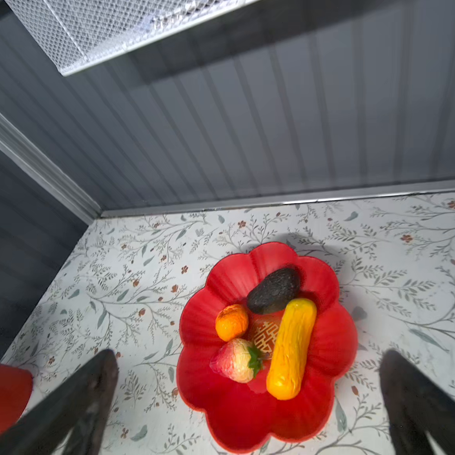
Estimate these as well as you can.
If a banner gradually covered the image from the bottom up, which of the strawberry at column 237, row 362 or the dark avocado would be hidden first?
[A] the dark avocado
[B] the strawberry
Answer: B
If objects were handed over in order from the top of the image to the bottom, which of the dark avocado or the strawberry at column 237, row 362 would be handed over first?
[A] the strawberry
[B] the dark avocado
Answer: B
